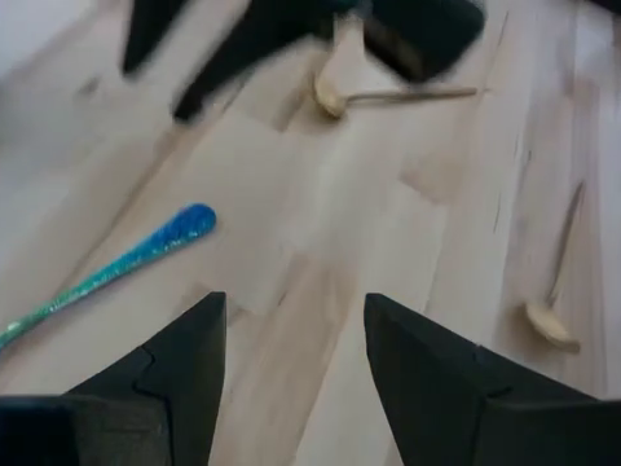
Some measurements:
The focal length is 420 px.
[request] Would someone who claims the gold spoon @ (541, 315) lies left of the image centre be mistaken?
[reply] Yes.
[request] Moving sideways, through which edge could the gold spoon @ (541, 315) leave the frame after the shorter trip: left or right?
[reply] Right.
